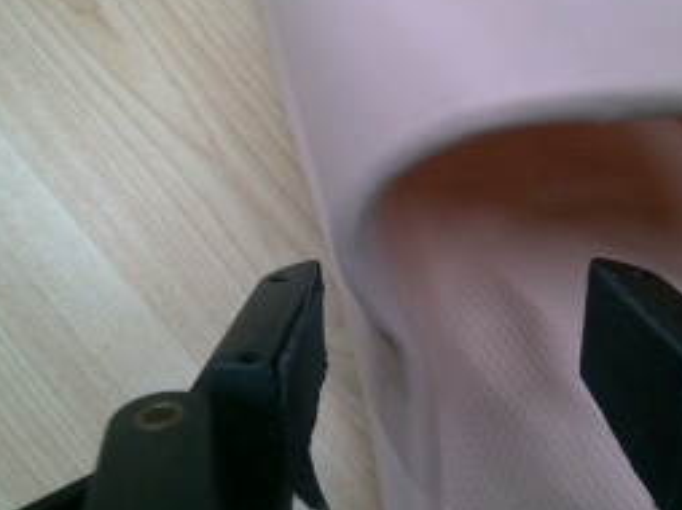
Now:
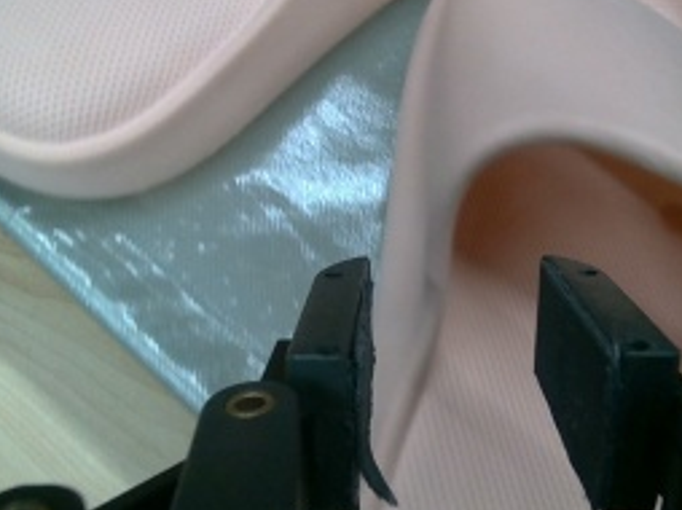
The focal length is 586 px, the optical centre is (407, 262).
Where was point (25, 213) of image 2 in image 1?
out of view
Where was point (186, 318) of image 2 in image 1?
out of view
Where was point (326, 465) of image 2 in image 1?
on the gripper
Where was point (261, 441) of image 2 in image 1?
on the gripper
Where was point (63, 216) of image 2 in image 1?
out of view
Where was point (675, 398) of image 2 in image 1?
on the gripper
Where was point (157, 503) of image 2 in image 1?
on the gripper
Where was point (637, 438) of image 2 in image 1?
on the gripper
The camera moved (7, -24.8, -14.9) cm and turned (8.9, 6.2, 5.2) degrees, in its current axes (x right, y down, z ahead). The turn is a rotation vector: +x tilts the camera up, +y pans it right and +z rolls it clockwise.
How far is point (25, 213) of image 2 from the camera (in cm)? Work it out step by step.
Same point in image 1: out of view, so can't triangulate
Depth by eye: about 17.1 cm
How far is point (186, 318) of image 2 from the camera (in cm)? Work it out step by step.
Same point in image 1: out of view, so can't triangulate
Depth by eye: about 16.7 cm
